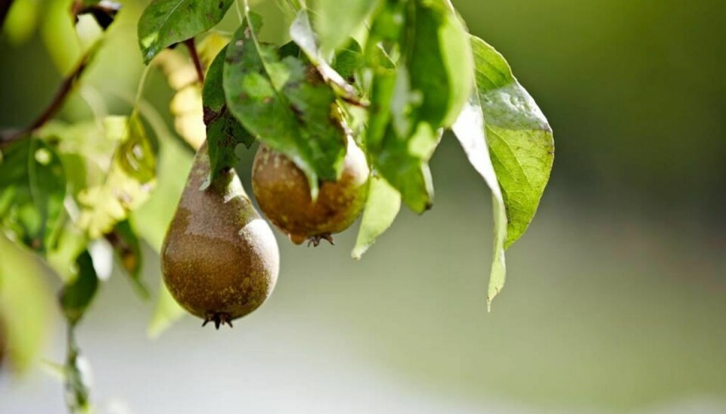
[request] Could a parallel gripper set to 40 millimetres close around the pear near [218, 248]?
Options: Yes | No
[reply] No
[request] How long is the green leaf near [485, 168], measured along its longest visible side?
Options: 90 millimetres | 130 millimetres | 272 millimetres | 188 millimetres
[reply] 90 millimetres
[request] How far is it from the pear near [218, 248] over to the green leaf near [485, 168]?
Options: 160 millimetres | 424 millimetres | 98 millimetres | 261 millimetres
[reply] 160 millimetres
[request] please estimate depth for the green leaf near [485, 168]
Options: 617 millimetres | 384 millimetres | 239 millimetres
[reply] 617 millimetres
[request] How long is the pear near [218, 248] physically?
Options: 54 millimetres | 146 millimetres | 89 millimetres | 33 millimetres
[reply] 89 millimetres
